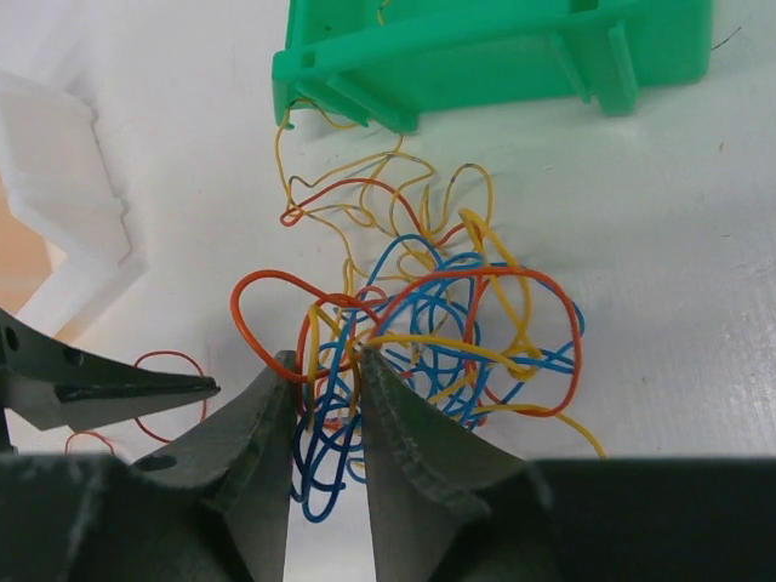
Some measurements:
What is the remaining forward travel for the fingers to reach the green plastic bin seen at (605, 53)? (Unit: cm)

6.4

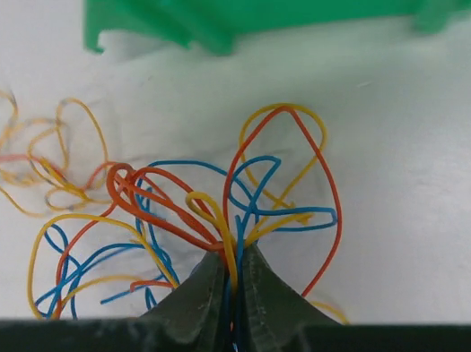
What is the remaining forward travel for the fingers to reach the green plastic bin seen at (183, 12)? (Unit: cm)

4.3

